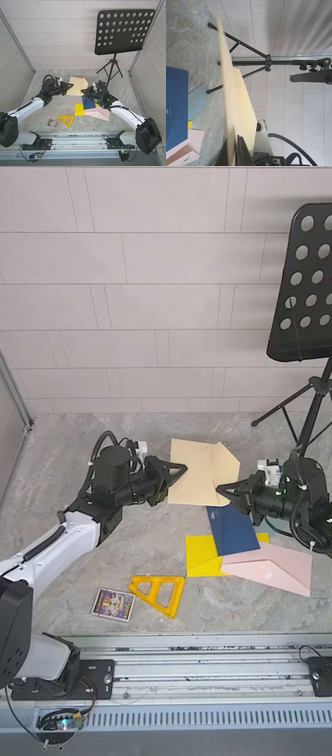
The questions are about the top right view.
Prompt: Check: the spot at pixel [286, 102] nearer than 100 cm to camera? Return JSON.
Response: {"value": true}

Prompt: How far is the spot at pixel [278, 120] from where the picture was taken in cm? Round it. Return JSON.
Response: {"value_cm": 71}

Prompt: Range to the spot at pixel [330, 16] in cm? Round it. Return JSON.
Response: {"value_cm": 46}

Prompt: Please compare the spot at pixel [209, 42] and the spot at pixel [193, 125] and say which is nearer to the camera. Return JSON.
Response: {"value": "spot at pixel [193, 125]"}

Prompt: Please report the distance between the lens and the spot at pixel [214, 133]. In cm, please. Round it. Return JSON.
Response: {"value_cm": 51}

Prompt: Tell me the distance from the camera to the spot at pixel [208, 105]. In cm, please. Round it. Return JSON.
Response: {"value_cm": 43}

